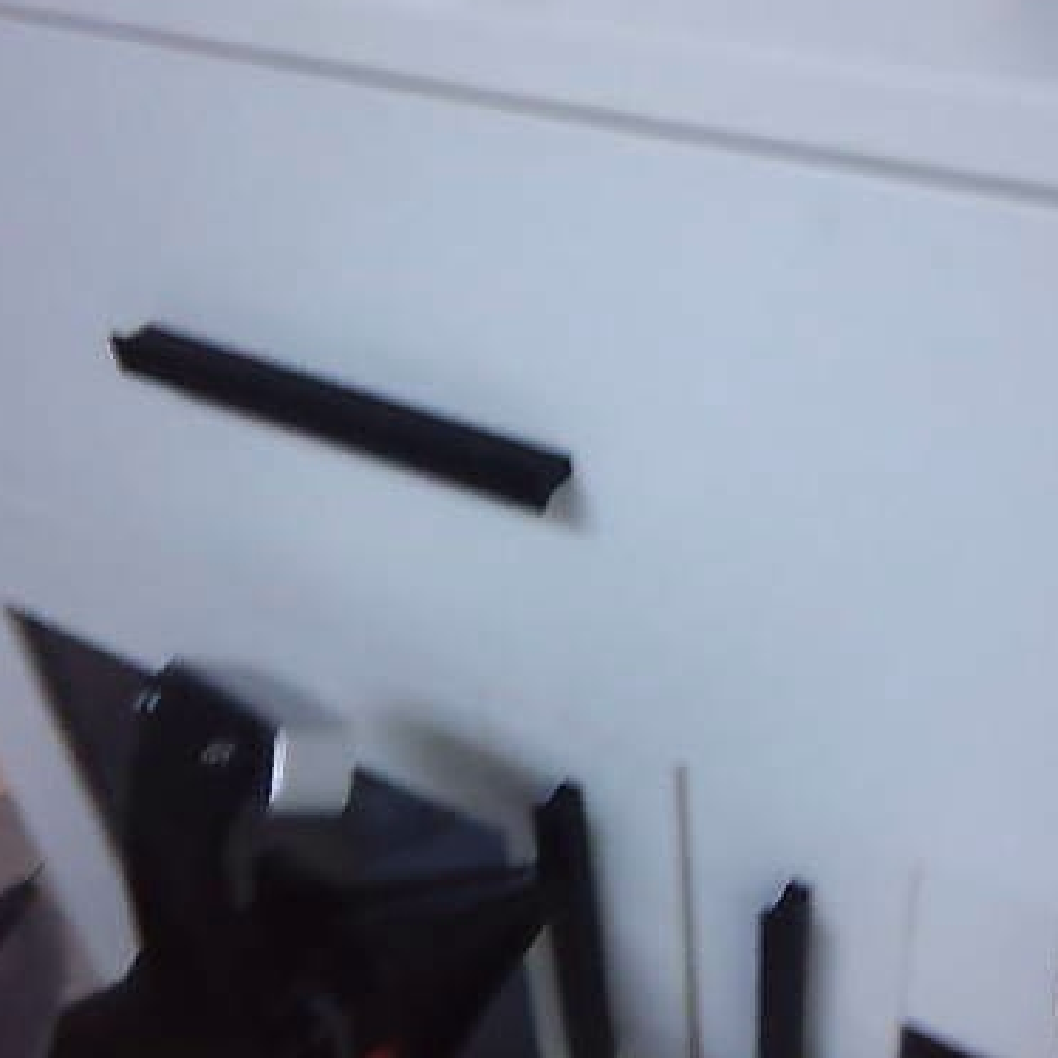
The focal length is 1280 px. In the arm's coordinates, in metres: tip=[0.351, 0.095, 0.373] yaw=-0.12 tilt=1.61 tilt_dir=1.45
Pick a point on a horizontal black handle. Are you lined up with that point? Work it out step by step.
Horizontal black handle: pixel (519, 471)
Where the gripper would land if it went straight down: (555, 923)
Gap right in the image ≈ -0.036 m
Gap up in the image ≈ 0.200 m
Image right, in the arm's axes = (cos(yaw), sin(yaw)) = (cos(-0.12), sin(-0.12)) = (0.993, -0.120)
Image up, in the arm's axes = (-sin(yaw), cos(yaw)) = (0.120, 0.993)
Move = gap right * image right + gap up * image up = -0.036 * (0.993, -0.120) + 0.200 * (0.120, 0.993) = (-0.012, 0.203) m
New position = tip + move = (0.351, 0.095) + (-0.012, 0.203) = (0.339, 0.298) m
Length of the move = sqrt((-0.012)^2 + 0.203^2) = 0.203 m
Lined up (within 0.02 m)? 0.203 >= 0.02, so no
